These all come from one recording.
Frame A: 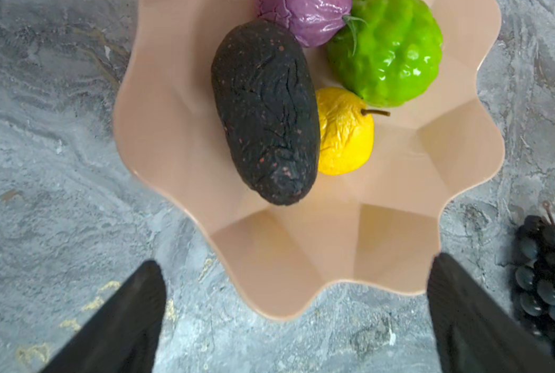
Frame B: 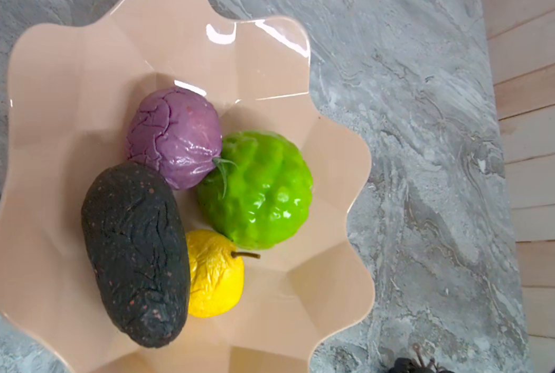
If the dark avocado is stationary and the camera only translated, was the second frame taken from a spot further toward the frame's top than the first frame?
Yes
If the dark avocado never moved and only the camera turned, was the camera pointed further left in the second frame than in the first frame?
No
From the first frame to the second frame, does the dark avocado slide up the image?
No
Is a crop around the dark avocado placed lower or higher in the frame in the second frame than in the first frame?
Lower
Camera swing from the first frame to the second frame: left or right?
Right
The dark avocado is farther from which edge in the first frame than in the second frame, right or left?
Left
